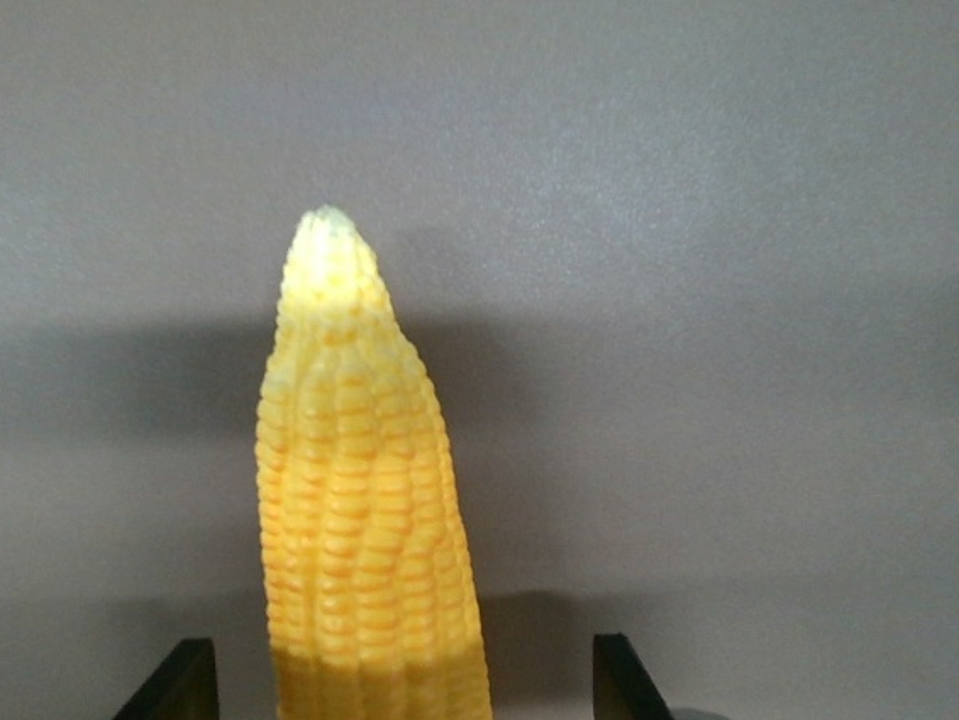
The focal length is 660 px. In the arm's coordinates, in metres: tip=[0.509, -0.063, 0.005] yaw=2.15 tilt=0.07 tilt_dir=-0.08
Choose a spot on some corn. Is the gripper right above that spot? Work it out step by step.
Corn: at (375, 639)
Where the gripper would land: (406, 647)
Offset right in the image ≈ -0.004 m
Offset up in the image ≈ 0.016 m
Image right, in the arm's axes = (cos(yaw), sin(yaw)) = (cos(2.15), sin(2.15)) = (-0.547, 0.837)
Image up, in the arm's axes = (-sin(yaw), cos(yaw)) = (-0.837, -0.547)
Move = offset right × image right + offset up × image up = -0.004 × (-0.547, 0.837) + 0.016 × (-0.837, -0.547) = (-0.011, -0.012) m
Target = tip + move = (0.509, -0.063) + (-0.011, -0.012) = (0.498, -0.075) m
Distance to move = √((-0.011)² + (-0.012)²) = 0.016 m
Lined up (within 0.02 m)? 0.016 < 0.02, so yes
